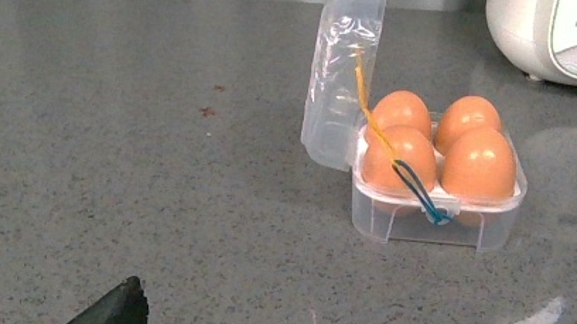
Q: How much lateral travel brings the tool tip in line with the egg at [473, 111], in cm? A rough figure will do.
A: Estimate: 8 cm right.
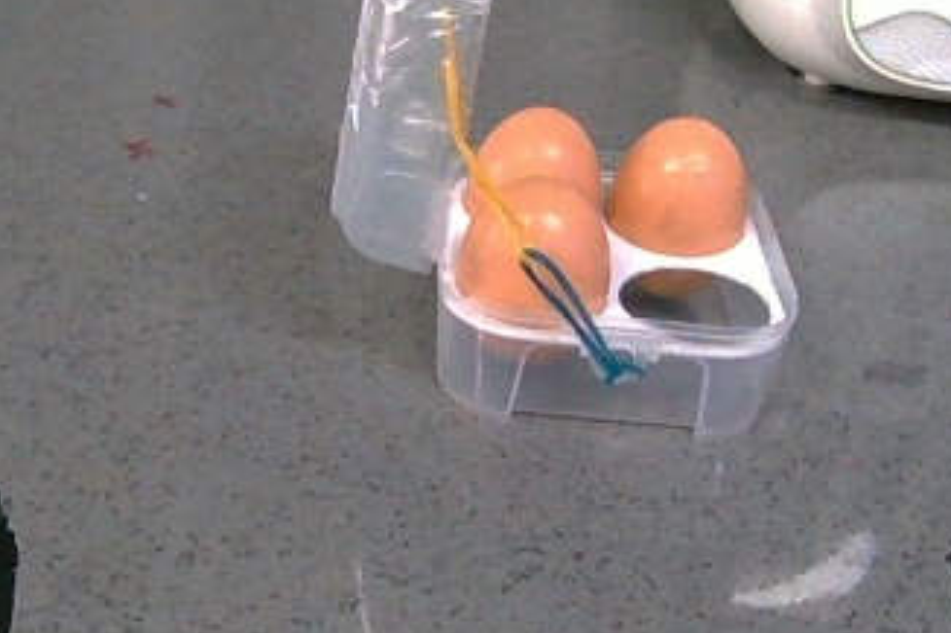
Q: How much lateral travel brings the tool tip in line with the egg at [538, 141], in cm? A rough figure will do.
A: Estimate: 4 cm right.
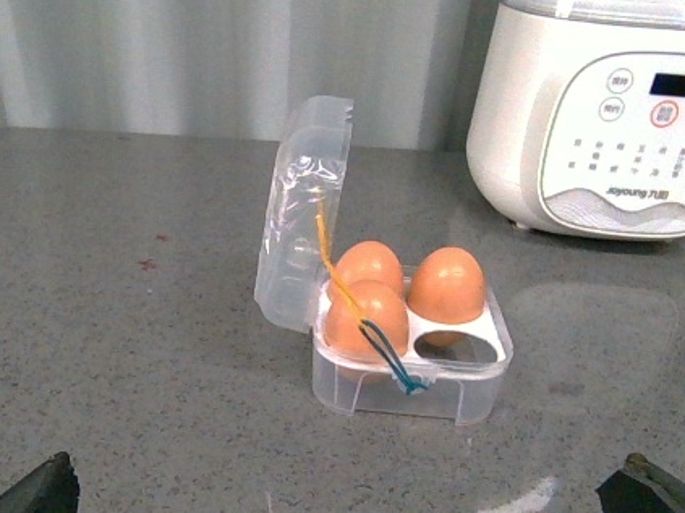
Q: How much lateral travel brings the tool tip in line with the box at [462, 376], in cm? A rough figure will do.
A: Estimate: 8 cm right.
